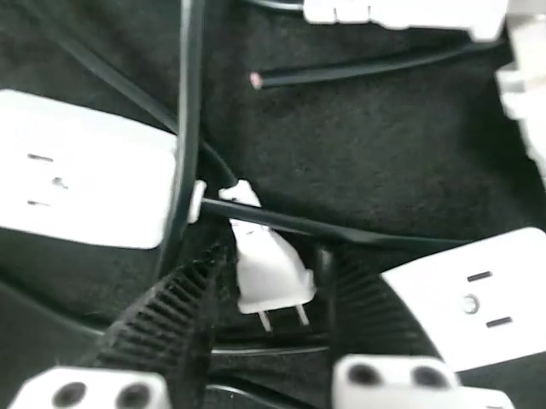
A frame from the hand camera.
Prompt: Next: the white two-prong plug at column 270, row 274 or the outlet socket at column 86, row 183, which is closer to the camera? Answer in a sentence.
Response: Weighing the white two-prong plug at column 270, row 274 against the outlet socket at column 86, row 183 for camera distance, the nearer is the outlet socket.

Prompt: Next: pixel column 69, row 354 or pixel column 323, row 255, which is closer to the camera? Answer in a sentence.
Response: Weighing pixel column 69, row 354 against pixel column 323, row 255 for camera distance, the nearer is pixel column 323, row 255.

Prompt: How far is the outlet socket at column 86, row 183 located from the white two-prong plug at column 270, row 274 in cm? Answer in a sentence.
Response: The actual distance between the outlet socket at column 86, row 183 and the white two-prong plug at column 270, row 274 is close to 5.7 cm.

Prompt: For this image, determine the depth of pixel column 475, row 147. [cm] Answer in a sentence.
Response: The camera is separated from pixel column 475, row 147 by 10.6 cm.

